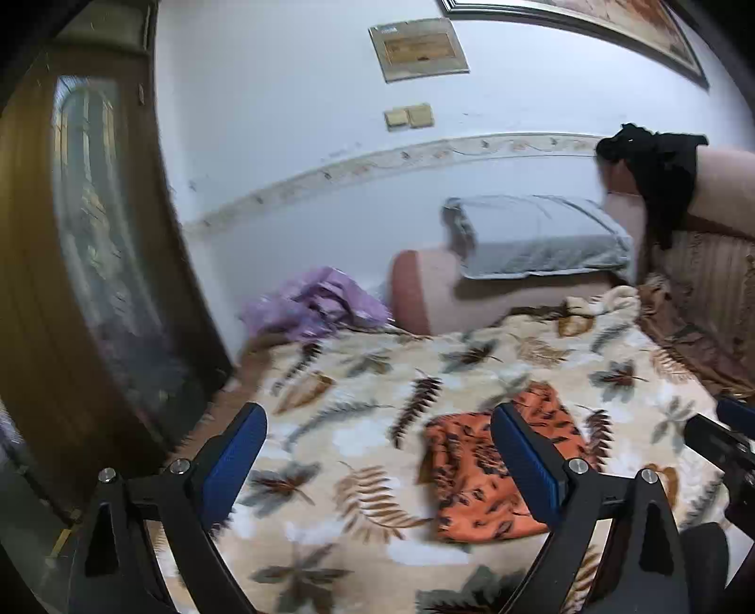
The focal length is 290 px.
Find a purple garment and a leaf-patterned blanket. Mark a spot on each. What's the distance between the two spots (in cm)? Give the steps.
Purple garment: pixel (307, 308), depth ≈ 85.5 cm
Leaf-patterned blanket: pixel (329, 527), depth ≈ 35.7 cm
Offset in the image plane ≈ 38.2 cm
Depth offset = 85.5 − 35.7 = 49.8 cm
Total distance = √(offset in the image plane² + depth offset²) = √(38.2² + 49.8²) = 62.8 cm
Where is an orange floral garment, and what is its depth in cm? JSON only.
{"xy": [483, 506], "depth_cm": 29.4}
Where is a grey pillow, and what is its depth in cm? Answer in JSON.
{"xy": [504, 237], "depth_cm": 70.0}
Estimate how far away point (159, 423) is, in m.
0.80
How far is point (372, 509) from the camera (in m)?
0.38
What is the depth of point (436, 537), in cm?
31.5
